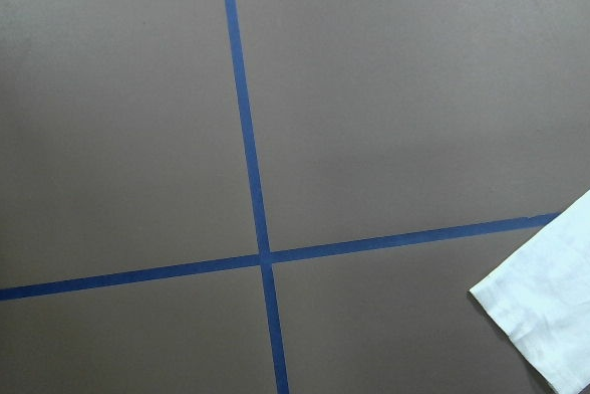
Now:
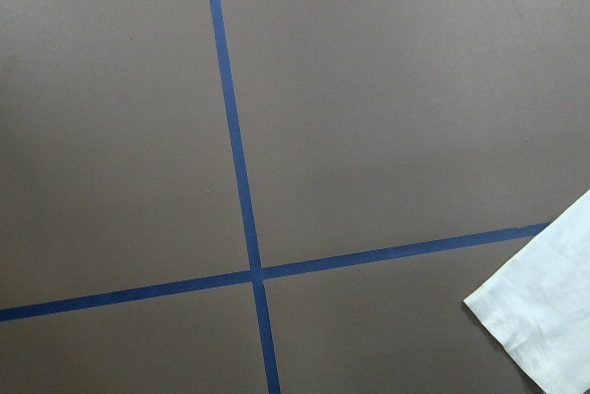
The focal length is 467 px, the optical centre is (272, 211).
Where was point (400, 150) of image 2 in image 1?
[411, 137]
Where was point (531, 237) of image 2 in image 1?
[540, 228]
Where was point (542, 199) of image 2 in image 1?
[552, 189]
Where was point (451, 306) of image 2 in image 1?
[457, 294]
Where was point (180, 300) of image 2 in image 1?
[188, 282]
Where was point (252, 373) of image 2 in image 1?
[258, 355]
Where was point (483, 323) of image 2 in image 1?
[488, 312]
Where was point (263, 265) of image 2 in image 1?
[271, 250]
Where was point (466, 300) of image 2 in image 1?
[472, 289]
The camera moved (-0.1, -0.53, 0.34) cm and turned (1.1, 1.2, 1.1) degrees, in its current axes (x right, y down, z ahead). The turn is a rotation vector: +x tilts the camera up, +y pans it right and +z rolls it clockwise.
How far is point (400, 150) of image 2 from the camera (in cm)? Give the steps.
Same point in image 1: (411, 137)
Lens distortion: small
Corrected for the turn = (411, 137) rotated by (-1.1, -1.2, -1.1) degrees = (399, 144)
Shift in y = 144 - 150 = -6 px, too small to triangulate
Depth ≈ 41.8 cm
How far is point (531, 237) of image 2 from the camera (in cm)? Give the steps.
Same point in image 1: (540, 228)
Lens distortion: small
Corrected for the turn = (540, 228) rotated by (-1.1, -1.2, -1.1) degrees = (528, 232)
Shift in y = 232 - 237 = -5 px, too small to triangulate
Depth ≈ 40.9 cm
